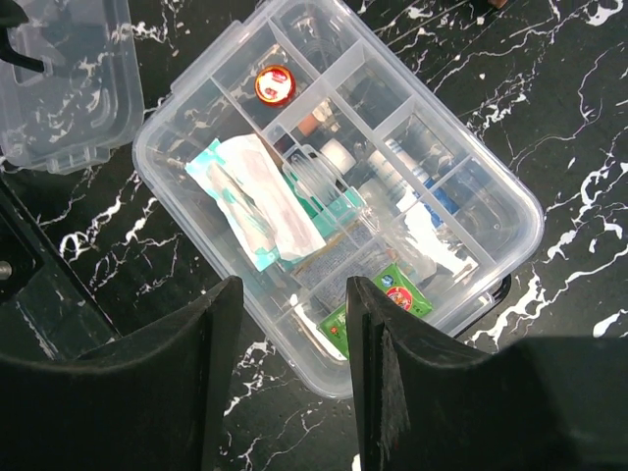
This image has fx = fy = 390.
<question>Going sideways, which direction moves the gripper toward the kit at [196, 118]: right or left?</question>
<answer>left</answer>
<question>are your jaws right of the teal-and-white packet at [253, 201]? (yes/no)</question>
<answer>yes</answer>
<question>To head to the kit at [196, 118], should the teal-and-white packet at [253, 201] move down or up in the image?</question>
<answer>up</answer>
